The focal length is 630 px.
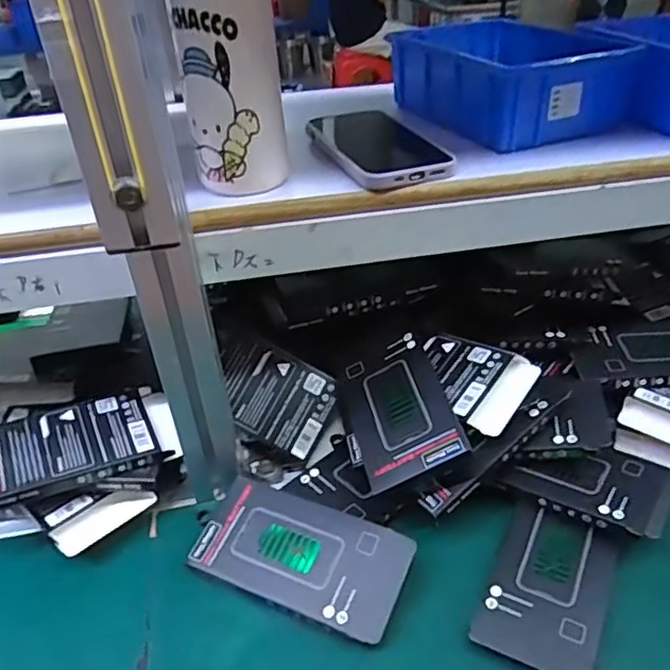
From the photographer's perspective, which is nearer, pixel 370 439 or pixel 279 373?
pixel 370 439

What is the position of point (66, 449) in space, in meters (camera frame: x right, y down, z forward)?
(-0.204, 0.087, 0.480)

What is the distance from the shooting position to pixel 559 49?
582mm

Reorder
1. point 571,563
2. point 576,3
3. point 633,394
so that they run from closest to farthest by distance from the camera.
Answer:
point 571,563 < point 633,394 < point 576,3

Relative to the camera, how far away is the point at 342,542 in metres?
0.44

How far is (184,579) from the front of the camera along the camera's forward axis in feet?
1.46

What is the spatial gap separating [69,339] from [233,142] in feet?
0.92

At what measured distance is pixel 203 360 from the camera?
442mm

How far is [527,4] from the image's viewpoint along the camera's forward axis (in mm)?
1416

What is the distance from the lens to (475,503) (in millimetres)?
471

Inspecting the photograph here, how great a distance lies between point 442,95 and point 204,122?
0.22 metres

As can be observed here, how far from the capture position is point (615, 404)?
52.5 centimetres

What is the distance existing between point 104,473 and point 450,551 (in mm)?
264

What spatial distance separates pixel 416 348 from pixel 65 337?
329mm

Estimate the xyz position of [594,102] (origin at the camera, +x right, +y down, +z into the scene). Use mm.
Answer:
(210, -189, 506)

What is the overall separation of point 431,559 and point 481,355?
16.7 cm

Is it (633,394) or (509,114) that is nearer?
(509,114)

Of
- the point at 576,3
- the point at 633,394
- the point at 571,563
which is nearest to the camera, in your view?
the point at 571,563

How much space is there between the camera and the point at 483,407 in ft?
1.55

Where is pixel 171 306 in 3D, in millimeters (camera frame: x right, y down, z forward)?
(-107, -19, 414)

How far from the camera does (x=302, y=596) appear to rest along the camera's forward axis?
16.74 inches

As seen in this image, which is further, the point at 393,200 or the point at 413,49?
the point at 413,49

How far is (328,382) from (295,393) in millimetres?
30
